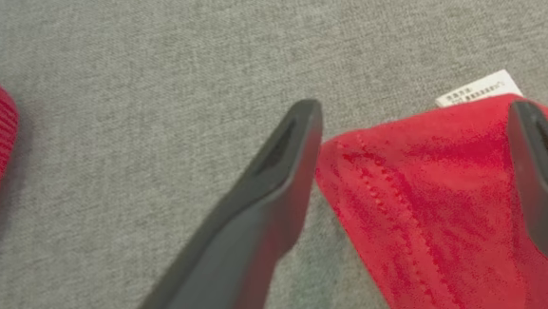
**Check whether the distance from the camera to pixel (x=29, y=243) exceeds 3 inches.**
yes

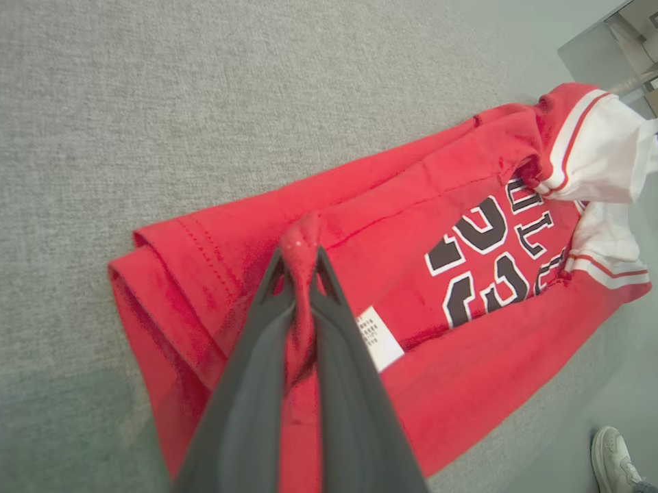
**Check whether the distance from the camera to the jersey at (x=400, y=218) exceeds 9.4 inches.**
no

